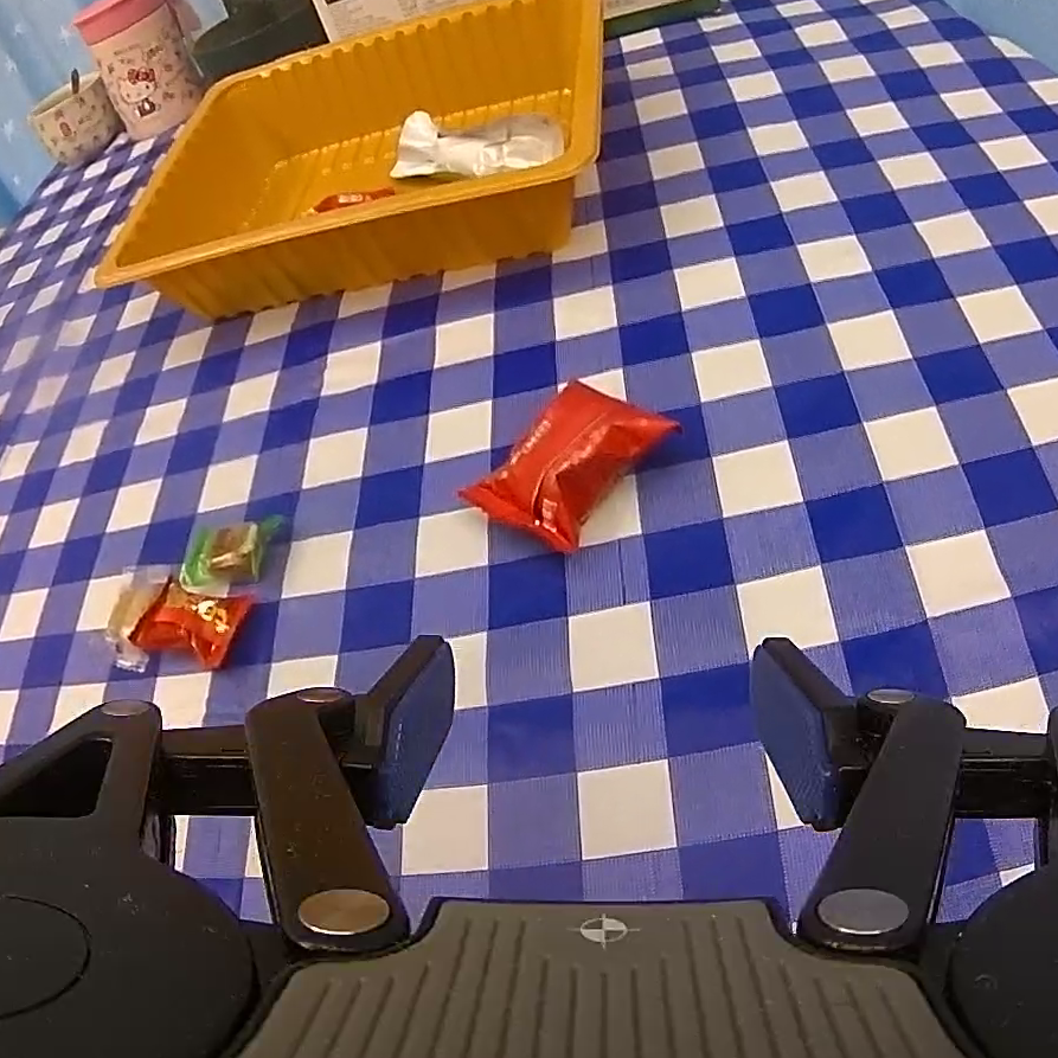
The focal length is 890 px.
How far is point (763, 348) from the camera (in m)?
0.341
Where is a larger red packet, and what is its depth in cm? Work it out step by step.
Pixel: (569, 473)
Edge pixels: (510, 529), (622, 400)
Size in the image = sqrt((622 - 510)^2 + (529 - 400)^2) = 171 px
Physical size: about 5.8 cm
Depth = focal length * physical size / size in the image = 890 * 5.8 / 171 = 30.2 cm
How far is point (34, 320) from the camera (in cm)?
52.1
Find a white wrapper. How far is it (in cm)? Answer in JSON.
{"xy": [475, 145], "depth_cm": 45.2}
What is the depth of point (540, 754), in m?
0.254
